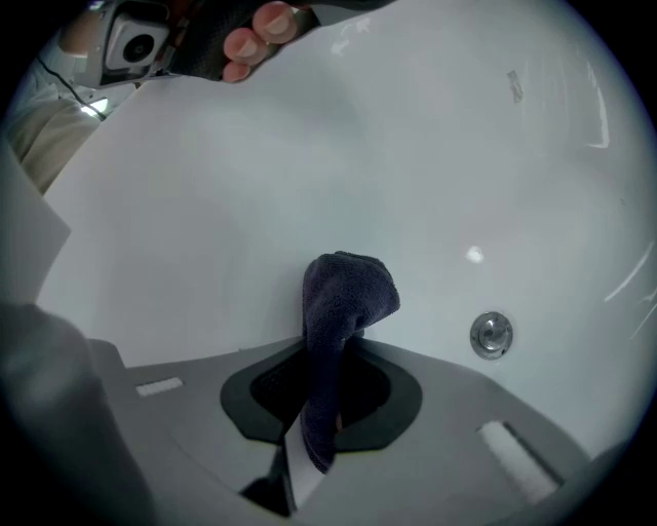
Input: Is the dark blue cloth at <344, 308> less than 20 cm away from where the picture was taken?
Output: Yes
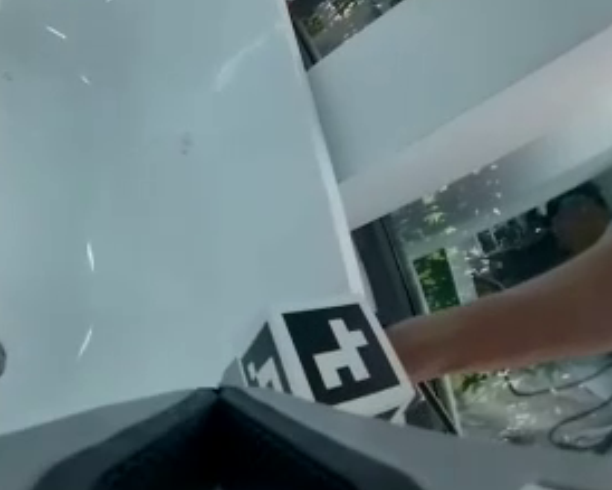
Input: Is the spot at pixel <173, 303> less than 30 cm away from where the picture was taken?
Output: No
